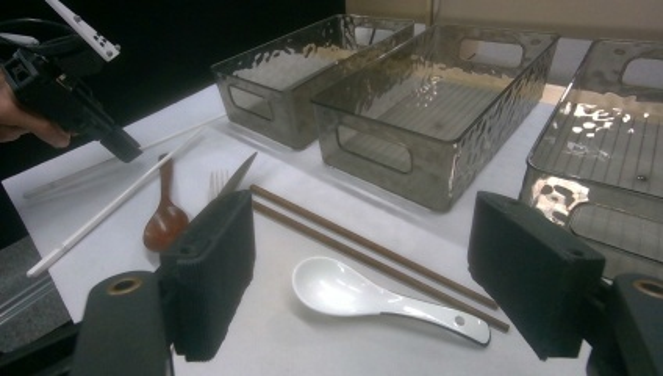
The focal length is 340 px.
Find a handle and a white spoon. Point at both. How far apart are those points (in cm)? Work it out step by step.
Handle: pixel (447, 317), depth ≈ 21.7 cm
White spoon: pixel (335, 290), depth ≈ 24.9 cm
Difference across the image ≈ 7.2 cm
Depth difference = 24.9 - 21.7 = 3.2 cm
Total distance = sqrt(difference across the image^2 + depth difference^2) = sqrt(7.2^2 + 3.2^2) = 7.9 cm
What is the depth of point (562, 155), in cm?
33.8
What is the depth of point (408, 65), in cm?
44.2
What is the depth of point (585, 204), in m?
0.209
